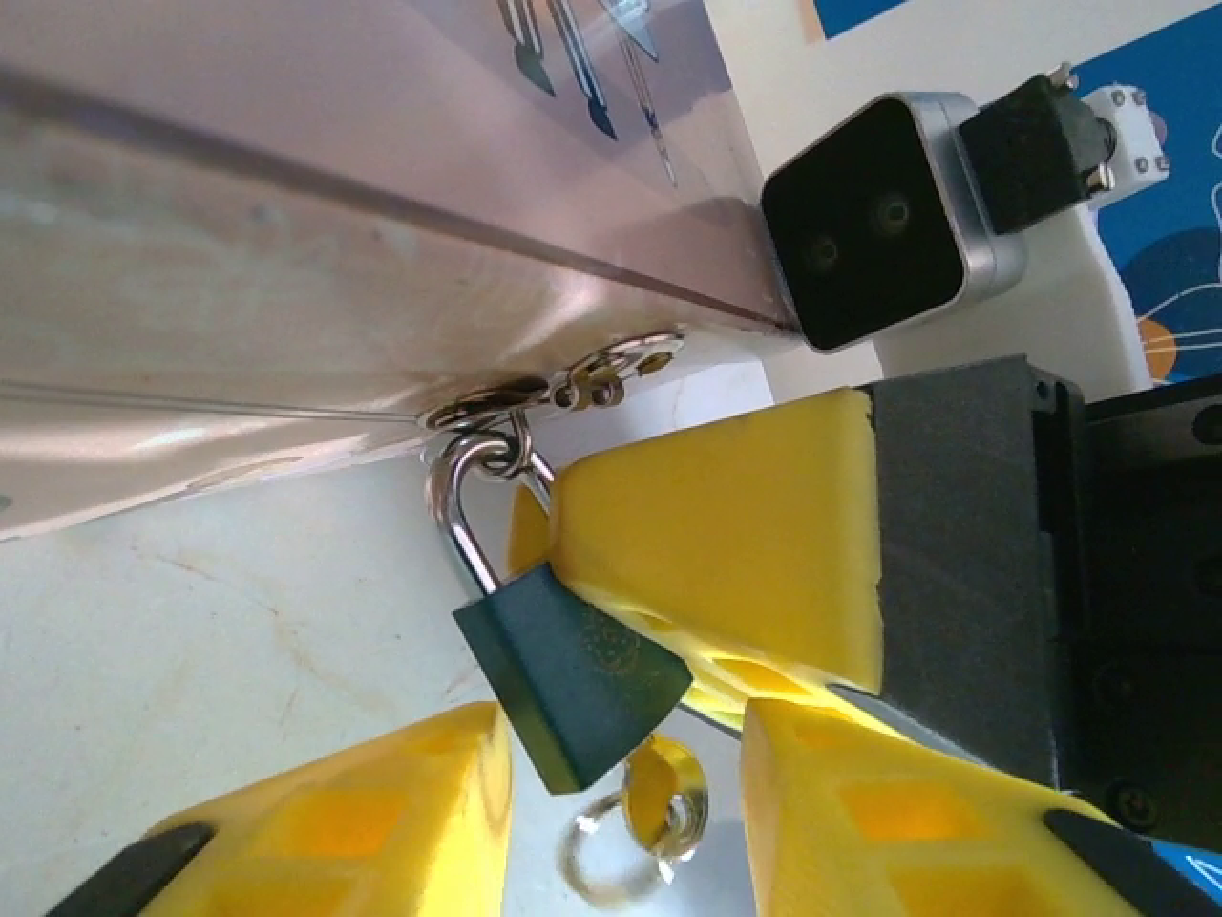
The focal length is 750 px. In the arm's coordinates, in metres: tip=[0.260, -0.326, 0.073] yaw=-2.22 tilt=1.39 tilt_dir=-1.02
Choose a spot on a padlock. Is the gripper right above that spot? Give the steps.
Padlock: at (569, 669)
Going straight down, the gripper lands at: (624, 736)
Error right in the picture ≈ -0.011 m
Error up in the picture ≈ 0.005 m
Picture right, in the arm's axes = (cos(yaw), sin(yaw)) = (cos(-2.22), sin(-2.22)) = (-0.605, -0.797)
Picture up, in the arm's axes = (-sin(yaw), cos(yaw)) = (0.797, -0.605)
Move = error right · picture right + error up · picture up = -0.011 · (-0.605, -0.797) + 0.005 · (0.797, -0.605) = (0.011, 0.006) m
Goal = tip + move = (0.260, -0.326) + (0.011, 0.006) = (0.271, -0.320) m
Distance to move = √(0.011² + 0.006²) = 0.013 m
Lined up (within 0.02 m)? 0.013 < 0.02, so yes
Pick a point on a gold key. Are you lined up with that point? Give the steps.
Gold key: at (673, 799)
Going straight down, the gripper lands at: (624, 736)
Error right in the picture ≈ 0.009 m
Error up in the picture ≈ -0.005 m
Picture right, in the arm's axes = (cos(yaw), sin(yaw)) = (cos(-2.22), sin(-2.22)) = (-0.605, -0.797)
Picture up, in the arm's axes = (-sin(yaw), cos(yaw)) = (0.797, -0.605)
Move = error right · picture right + error up · picture up = 0.009 · (-0.605, -0.797) + (-0.005) · (0.797, -0.605) = (-0.009, -0.004) m
Goal = tip + move = (0.260, -0.326) + (-0.009, -0.004) = (0.251, -0.330) m
Distance to move = √((-0.009)² + (-0.004)²) = 0.010 m
Lined up (within 0.02 m)? 0.010 < 0.02, so yes
